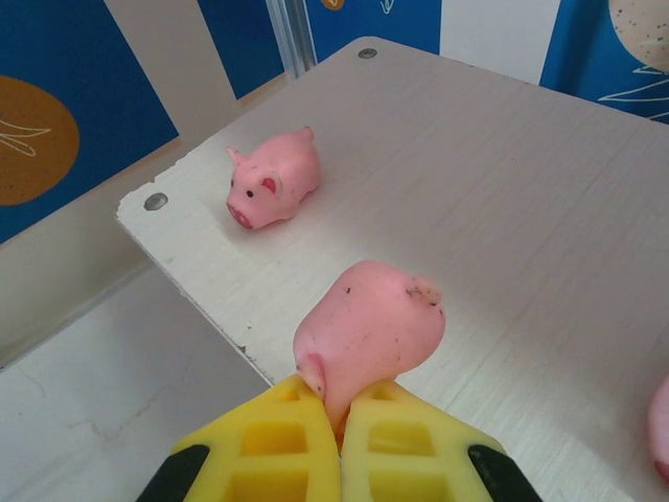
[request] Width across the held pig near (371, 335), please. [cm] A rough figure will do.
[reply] ~2 centimeters
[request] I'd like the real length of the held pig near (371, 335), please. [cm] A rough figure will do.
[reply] ~3 centimeters
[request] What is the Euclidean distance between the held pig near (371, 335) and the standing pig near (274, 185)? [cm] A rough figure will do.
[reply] ~10 centimeters
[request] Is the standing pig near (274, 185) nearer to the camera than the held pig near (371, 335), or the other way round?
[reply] the held pig
